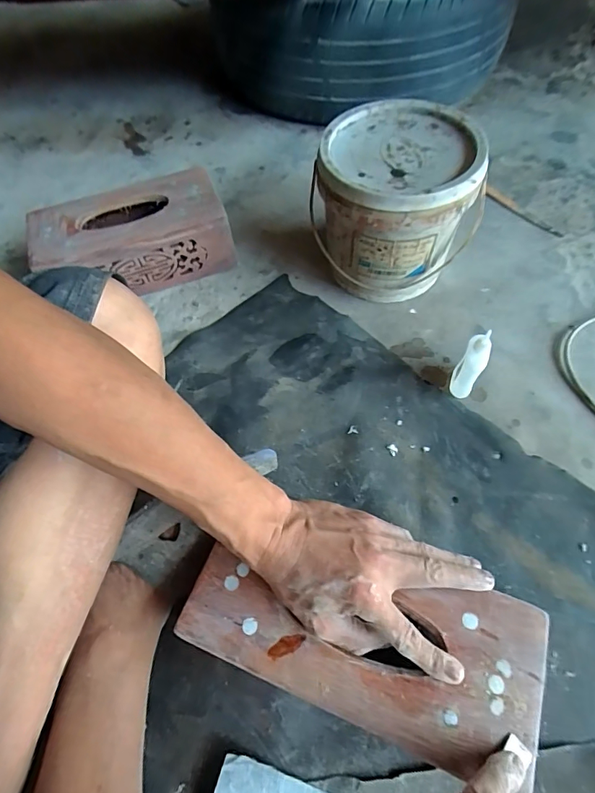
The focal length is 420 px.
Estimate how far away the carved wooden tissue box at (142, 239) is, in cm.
62.0
